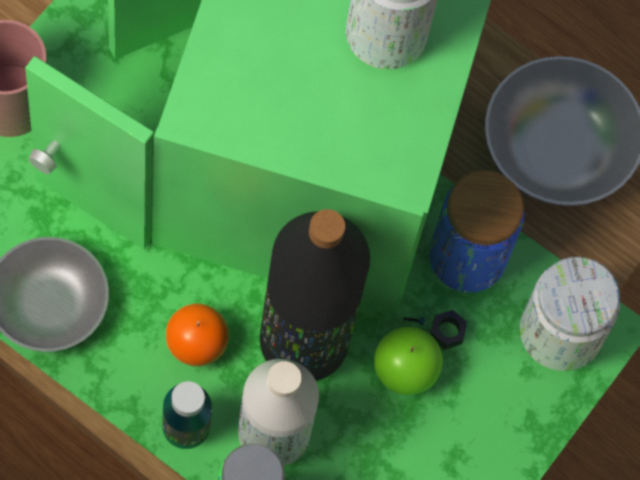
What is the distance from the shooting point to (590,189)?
8.149 ft

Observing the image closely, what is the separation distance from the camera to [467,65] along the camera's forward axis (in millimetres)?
2238

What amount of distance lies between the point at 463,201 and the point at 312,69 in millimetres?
211

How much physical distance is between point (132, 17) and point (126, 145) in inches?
10.04

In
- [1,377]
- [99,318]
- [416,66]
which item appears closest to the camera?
[416,66]

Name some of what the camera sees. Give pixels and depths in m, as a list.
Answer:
- nut (455, 321): 2.428 m

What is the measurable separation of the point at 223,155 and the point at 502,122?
412mm

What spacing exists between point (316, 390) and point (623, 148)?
0.444 m

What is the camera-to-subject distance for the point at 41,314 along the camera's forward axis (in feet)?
7.899

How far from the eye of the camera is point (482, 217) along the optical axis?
2326 millimetres

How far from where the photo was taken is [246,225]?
2.326 meters

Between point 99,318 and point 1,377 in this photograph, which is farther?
point 1,377

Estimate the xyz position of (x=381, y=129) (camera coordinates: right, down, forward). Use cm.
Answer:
(5.5, -9.8, 221.0)

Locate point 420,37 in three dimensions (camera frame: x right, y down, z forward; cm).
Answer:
(8.9, -17.8, 218.5)

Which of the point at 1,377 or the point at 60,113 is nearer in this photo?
the point at 60,113

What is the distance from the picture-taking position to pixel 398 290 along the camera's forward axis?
236.7cm

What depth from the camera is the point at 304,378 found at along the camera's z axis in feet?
7.411

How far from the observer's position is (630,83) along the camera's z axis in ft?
10.649
